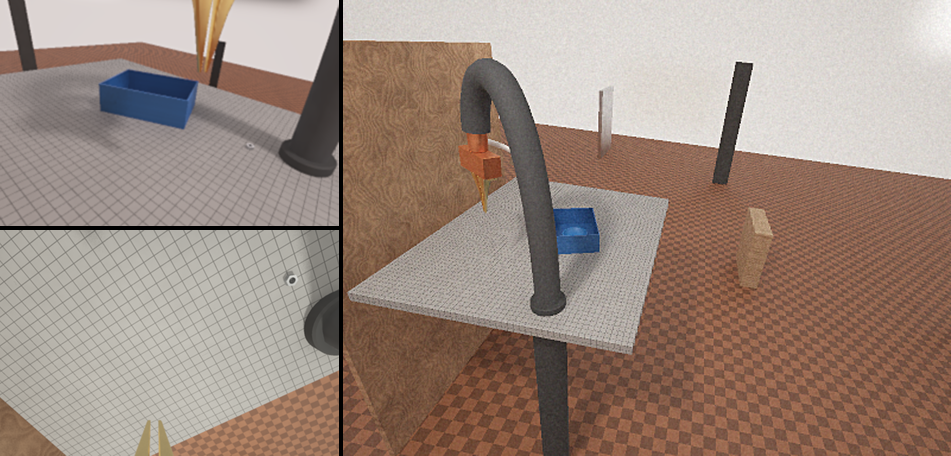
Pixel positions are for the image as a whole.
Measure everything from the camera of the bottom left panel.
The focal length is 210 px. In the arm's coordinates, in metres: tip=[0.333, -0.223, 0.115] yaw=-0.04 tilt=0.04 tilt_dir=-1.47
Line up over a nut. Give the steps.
Nut: pixel (293, 282)
Spot straight below the gripper: (154, 331)
Error right in the image ≈ 0.176 m
Error up in the image ≈ 0.069 m
Image right, in the arm's axes = (cos(yaw), sin(yaw)) = (cos(-0.04), sin(-0.04)) = (0.999, -0.040)
Image up, in the arm's axes = (-sin(yaw), cos(yaw)) = (0.040, 0.999)
Move = error right × image right + error up × image up = 0.176 × (0.999, -0.040) + 0.069 × (0.040, 0.999) = (0.179, 0.062) m
Goal = tip + move = (0.333, -0.223) + (0.179, 0.062) = (0.512, -0.161) m
Length of the move = √(0.179² + 0.062²) = 0.189 m
Lined up already (within 0.02 m)? 0.189 ≥ 0.02, so no
